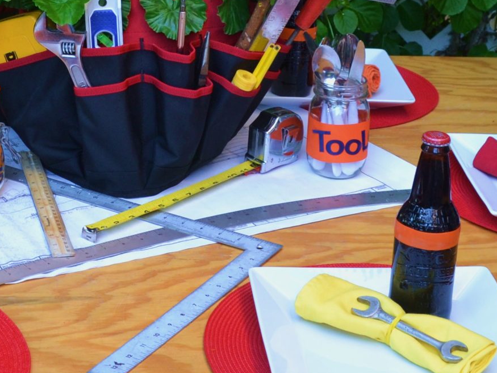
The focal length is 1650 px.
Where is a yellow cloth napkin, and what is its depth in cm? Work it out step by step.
Position in the image: (339, 315)
Edge pixels: (298, 293), (488, 363)
Apparent span = √((488 − 298)² + (363 − 293)²) = 202 px
True span ≈ 19.9 cm
Distance from the camera = focal length × true span ÷ apparent span = 1650 × 19.9 ÷ 202 = 162.5 cm
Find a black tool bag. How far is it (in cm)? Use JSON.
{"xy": [127, 113], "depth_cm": 188.8}
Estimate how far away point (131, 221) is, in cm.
187.2
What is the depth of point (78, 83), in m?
1.896
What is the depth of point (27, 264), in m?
1.772
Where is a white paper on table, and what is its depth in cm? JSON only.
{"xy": [279, 185], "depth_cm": 197.1}
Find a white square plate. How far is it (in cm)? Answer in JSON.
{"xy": [378, 363], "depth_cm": 160.0}
